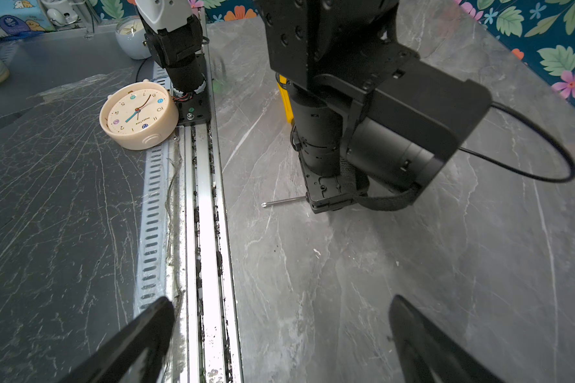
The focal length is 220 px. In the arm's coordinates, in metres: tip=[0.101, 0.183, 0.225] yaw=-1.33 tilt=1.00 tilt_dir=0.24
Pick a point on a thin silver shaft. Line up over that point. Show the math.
Thin silver shaft: at (297, 198)
Spot straight below the gripper: (274, 313)
Gap right in the image: about 0.038 m
Gap up in the image: about 0.152 m
Image right, in the arm's axes = (cos(yaw), sin(yaw)) = (cos(-1.33), sin(-1.33)) = (0.238, -0.971)
Image up, in the arm's axes = (-sin(yaw), cos(yaw)) = (0.971, 0.238)
Move = gap right * image right + gap up * image up = 0.038 * (0.238, -0.971) + 0.152 * (0.971, 0.238) = (0.157, -0.001) m
Target = tip + move = (0.101, 0.183) + (0.157, -0.001) = (0.258, 0.182) m
Distance to move = sqrt(0.157^2 + (-0.001)^2) = 0.157 m
Lined up to begin with (within 0.02 m)? 0.157 >= 0.02, so no
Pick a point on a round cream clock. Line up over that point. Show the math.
Round cream clock: at (139, 109)
Spot straight below the gripper: (274, 313)
Gap right in the image: about -0.248 m
Gap up in the image: about 0.311 m
Image right, in the arm's axes = (cos(yaw), sin(yaw)) = (cos(-1.33), sin(-1.33)) = (0.238, -0.971)
Image up, in the arm's axes = (-sin(yaw), cos(yaw)) = (0.971, 0.238)
Move = gap right * image right + gap up * image up = -0.248 * (0.238, -0.971) + 0.311 * (0.971, 0.238) = (0.243, 0.315) m
Target = tip + move = (0.101, 0.183) + (0.243, 0.315) = (0.344, 0.498) m
Distance to move = sqrt(0.243^2 + 0.315^2) = 0.398 m
Lined up to begin with (within 0.02 m)? 0.398 >= 0.02, so no
